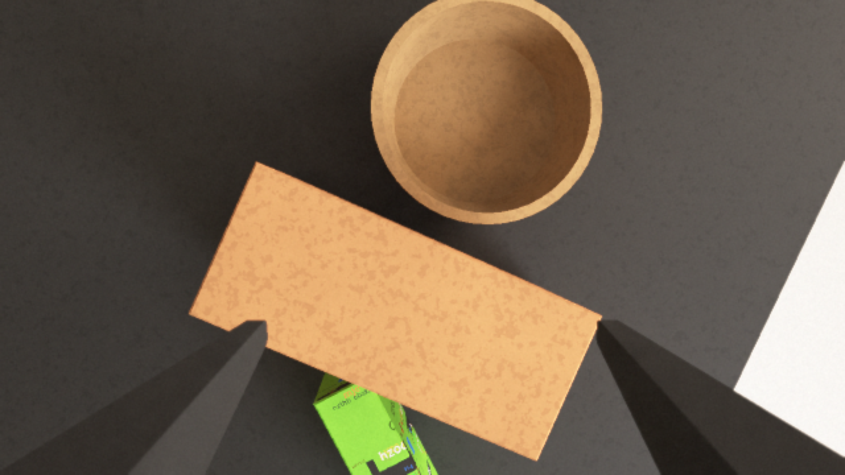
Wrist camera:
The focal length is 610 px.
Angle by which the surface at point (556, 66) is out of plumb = 11 deg
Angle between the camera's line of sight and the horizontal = 86 deg
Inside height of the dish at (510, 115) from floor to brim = 3.7 cm
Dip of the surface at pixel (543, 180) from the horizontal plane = 79 deg
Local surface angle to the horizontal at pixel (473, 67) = 0 deg
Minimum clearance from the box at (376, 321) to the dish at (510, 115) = 1.2 cm
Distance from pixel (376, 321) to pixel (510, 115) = 14.3 cm
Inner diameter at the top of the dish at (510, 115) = 9.3 cm
